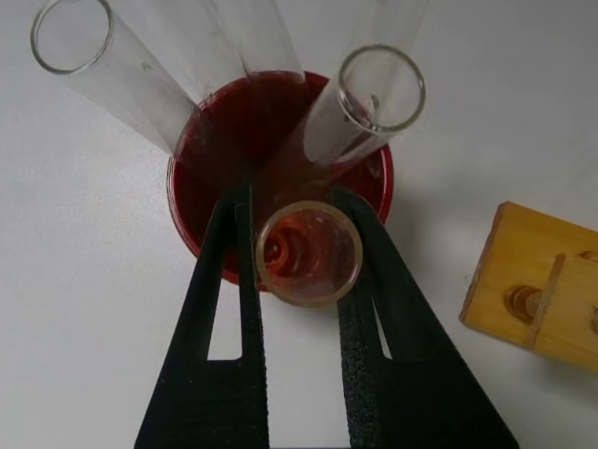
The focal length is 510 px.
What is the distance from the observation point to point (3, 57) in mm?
295

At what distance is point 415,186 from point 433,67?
0.068 metres

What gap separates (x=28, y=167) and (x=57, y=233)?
0.045 m

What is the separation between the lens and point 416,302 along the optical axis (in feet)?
0.309

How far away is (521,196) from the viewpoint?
0.276 m

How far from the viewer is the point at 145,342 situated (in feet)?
0.887

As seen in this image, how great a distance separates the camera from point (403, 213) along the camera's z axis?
0.278 metres

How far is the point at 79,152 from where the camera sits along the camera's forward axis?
0.285 metres

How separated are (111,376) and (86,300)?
1.74 inches

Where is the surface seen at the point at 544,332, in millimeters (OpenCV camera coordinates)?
(84, 37, 183)

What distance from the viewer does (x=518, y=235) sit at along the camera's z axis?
26.1 cm

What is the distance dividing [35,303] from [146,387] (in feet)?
0.264

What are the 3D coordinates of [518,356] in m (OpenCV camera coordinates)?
(0.110, 0.066, 0.266)

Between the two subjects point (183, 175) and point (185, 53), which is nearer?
point (183, 175)

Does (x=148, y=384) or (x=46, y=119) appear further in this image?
(x=46, y=119)

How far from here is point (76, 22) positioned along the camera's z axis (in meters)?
0.296

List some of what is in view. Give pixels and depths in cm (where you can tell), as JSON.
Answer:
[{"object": "upright test tube", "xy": [308, 252]}, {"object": "cup", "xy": [193, 209], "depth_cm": 19.6}]

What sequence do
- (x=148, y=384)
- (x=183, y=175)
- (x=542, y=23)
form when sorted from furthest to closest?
(x=542, y=23) > (x=148, y=384) > (x=183, y=175)
